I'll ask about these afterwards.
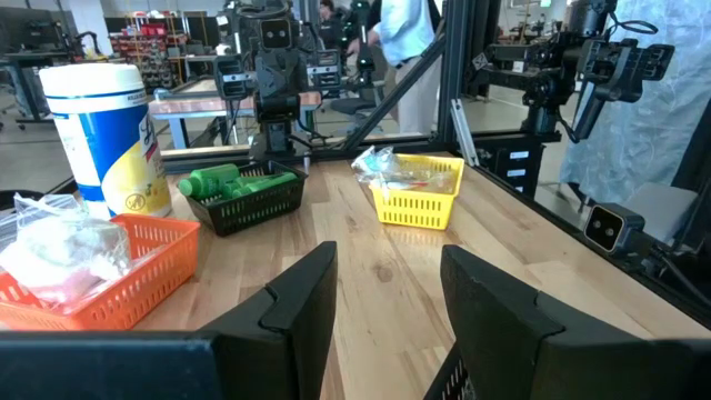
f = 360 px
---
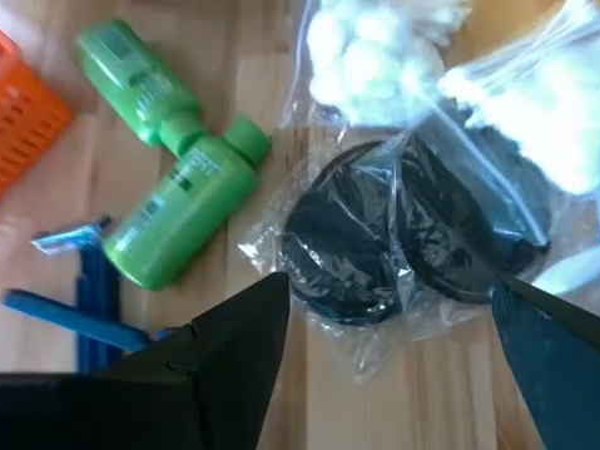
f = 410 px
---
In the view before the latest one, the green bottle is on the left.
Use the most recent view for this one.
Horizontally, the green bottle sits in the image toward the left.
